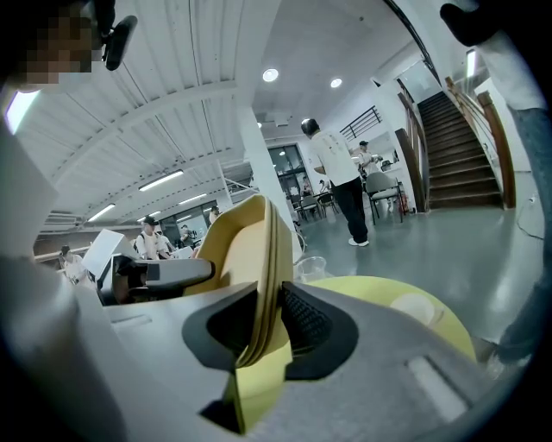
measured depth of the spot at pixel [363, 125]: 13.8 feet
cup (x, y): [312, 267]
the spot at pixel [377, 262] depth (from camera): 3.5 feet
